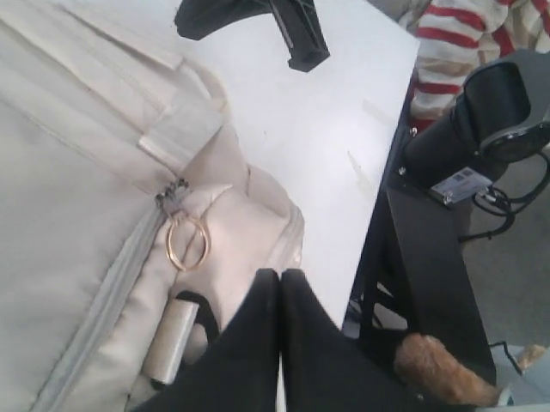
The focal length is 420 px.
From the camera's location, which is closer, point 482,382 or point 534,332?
point 482,382

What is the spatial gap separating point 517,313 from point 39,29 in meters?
1.68

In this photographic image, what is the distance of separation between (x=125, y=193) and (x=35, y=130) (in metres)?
0.08

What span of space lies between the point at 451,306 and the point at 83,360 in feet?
1.37

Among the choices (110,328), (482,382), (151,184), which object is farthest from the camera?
(482,382)

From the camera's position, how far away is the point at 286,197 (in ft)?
0.98

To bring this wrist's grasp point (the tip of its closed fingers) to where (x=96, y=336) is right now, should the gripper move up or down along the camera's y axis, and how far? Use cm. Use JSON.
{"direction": "down", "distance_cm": 3.4}

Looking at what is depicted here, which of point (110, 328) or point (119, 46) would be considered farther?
point (119, 46)

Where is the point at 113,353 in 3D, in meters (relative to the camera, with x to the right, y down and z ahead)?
(-0.073, 0.075, 0.193)

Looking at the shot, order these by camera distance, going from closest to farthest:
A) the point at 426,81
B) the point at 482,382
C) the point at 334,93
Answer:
the point at 482,382 → the point at 334,93 → the point at 426,81

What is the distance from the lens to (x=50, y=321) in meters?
0.19

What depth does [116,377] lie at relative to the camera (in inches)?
7.55

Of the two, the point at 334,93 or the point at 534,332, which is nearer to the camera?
the point at 334,93

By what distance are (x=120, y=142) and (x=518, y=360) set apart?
45.6 cm

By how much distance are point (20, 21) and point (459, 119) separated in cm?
40.8

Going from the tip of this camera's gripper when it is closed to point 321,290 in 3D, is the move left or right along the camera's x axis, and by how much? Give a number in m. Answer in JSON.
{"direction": "right", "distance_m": 0.045}

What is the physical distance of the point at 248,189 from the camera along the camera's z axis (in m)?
0.30

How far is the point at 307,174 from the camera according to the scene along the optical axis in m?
0.48

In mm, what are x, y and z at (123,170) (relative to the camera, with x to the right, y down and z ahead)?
(-109, -12, 306)

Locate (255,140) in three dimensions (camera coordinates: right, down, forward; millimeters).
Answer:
(-21, -52, 474)

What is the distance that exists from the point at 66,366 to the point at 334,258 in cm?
29.6

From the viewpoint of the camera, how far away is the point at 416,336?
18.53 inches

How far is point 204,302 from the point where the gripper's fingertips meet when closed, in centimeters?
11.7

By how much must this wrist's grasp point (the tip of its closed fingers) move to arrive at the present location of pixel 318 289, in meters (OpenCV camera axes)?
(0.042, 0.069, 0.293)

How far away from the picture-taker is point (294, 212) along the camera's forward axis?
28.0 centimetres

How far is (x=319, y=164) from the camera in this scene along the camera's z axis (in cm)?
49.1

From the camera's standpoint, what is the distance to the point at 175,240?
0.756 feet
